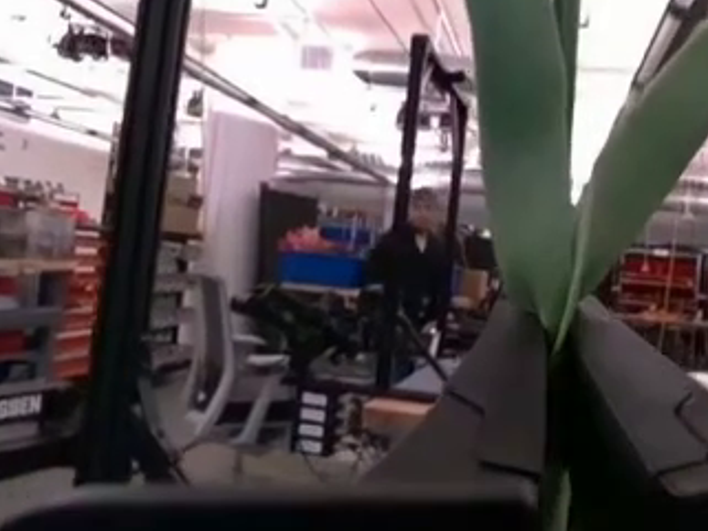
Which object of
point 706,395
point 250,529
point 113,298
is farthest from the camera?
point 113,298

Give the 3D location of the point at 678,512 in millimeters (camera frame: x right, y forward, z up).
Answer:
(25, 54, -19)

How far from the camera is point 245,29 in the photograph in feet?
17.515

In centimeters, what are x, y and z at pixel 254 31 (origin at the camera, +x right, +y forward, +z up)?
(-71.3, 533.3, 172.8)

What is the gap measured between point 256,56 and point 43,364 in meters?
2.530

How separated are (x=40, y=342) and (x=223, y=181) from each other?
1.633 metres

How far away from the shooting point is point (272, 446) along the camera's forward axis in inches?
129.14

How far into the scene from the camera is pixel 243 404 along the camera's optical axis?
126.71 inches

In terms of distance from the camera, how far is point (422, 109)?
2075mm

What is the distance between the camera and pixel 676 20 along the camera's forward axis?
2.851m

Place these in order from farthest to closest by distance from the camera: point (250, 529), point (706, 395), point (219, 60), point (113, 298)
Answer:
1. point (219, 60)
2. point (113, 298)
3. point (706, 395)
4. point (250, 529)

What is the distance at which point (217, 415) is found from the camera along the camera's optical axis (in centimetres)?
316.4

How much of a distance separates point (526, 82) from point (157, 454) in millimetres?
606

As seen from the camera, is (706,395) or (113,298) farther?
(113,298)

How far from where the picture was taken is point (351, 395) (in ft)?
7.128

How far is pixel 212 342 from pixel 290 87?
105.07 inches

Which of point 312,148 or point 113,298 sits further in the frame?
point 312,148

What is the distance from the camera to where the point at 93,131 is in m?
5.610

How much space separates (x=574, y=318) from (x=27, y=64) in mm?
6022

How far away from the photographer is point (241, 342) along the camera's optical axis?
3240 mm

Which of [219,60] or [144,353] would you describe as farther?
[219,60]

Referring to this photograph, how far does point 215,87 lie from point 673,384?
5.551 metres

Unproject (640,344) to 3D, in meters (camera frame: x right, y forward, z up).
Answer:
(0.035, 0.083, -0.010)
